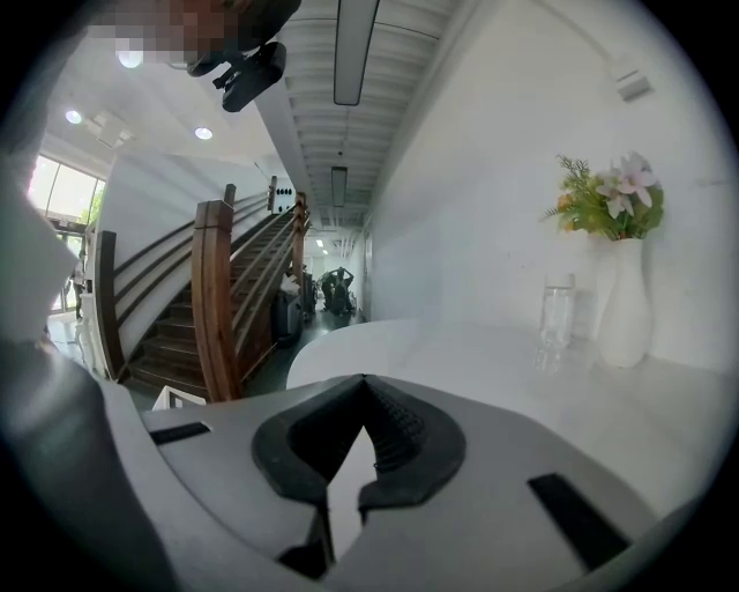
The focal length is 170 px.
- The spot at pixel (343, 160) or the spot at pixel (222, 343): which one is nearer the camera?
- The spot at pixel (222, 343).
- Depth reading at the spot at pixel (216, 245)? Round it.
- Close to 72 centimetres.
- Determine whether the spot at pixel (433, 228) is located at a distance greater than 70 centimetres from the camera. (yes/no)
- Yes.
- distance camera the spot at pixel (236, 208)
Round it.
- The spot at pixel (236, 208) sits about 286 centimetres away.
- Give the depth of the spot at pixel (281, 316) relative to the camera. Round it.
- It's 205 centimetres away.
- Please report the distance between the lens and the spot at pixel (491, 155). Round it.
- I'd say 50 centimetres.
